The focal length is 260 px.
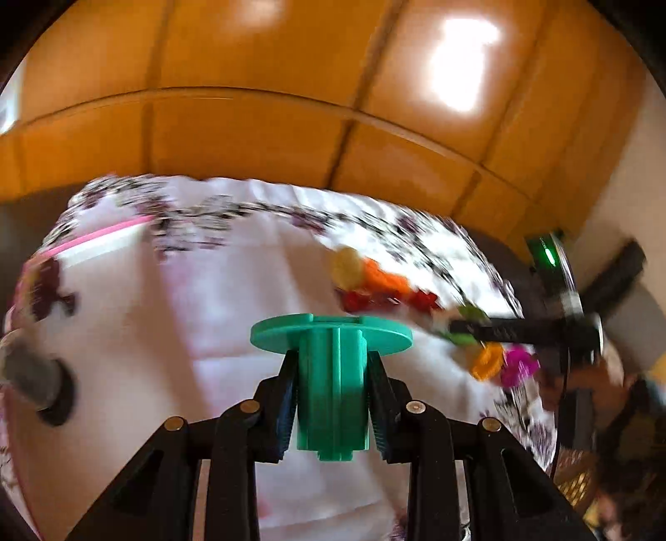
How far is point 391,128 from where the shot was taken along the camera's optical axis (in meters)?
0.438

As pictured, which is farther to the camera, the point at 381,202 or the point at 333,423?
the point at 381,202

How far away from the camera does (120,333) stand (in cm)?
16.3

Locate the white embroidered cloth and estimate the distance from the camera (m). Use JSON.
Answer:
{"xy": [187, 312], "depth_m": 0.204}

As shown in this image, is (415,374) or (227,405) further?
(415,374)

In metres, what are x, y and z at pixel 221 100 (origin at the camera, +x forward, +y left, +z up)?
(0.318, 0.188, 0.326)

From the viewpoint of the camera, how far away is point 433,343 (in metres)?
0.280

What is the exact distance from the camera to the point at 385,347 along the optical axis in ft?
0.367

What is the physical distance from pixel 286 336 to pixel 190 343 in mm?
133

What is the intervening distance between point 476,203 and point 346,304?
2.066ft

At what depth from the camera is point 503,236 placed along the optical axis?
2.598 feet

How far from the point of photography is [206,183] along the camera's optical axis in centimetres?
35.9

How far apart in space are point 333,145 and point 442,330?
1.284ft

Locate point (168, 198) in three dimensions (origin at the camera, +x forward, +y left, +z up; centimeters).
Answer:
(30.8, 24.2, 13.8)

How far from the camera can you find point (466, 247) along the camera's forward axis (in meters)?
0.509

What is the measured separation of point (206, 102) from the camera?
0.311 meters

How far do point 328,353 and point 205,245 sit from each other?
238 millimetres

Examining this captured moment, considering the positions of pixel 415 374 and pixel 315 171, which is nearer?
pixel 415 374
